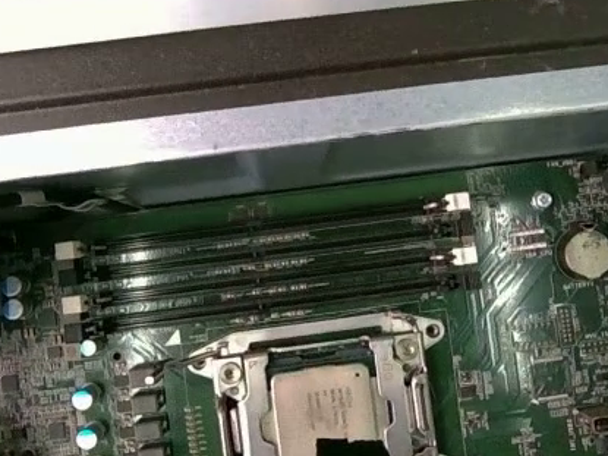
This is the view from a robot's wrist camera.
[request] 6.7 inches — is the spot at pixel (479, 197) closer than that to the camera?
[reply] no
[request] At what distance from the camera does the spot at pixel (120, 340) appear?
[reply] approx. 9.1 inches
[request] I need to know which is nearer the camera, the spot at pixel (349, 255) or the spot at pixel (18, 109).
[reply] the spot at pixel (18, 109)
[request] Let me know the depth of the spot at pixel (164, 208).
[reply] approx. 9.1 inches
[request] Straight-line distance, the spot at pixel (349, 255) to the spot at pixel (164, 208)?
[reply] approx. 3.0 inches
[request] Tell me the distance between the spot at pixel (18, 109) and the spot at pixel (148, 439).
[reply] approx. 6.8 inches
